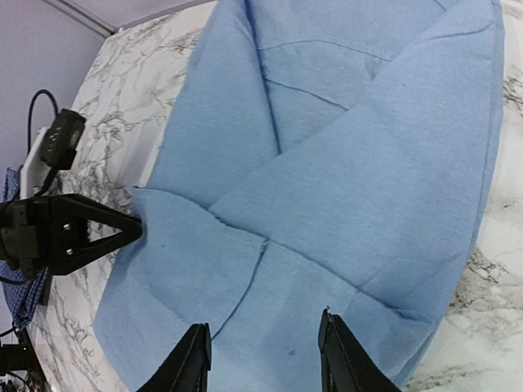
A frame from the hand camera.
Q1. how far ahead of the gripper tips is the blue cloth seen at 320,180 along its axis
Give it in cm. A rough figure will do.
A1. 9 centimetres.

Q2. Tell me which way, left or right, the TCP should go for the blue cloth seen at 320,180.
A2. Right.

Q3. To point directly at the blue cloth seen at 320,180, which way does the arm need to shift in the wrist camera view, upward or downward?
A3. Up.

